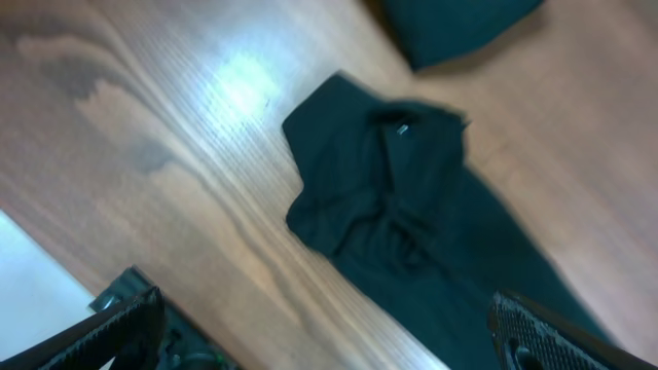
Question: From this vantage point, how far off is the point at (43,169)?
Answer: Depth: 39.1 cm.

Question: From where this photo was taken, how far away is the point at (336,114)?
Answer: Looks like 39.9 cm.

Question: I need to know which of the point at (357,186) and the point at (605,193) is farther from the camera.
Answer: The more distant is the point at (605,193).

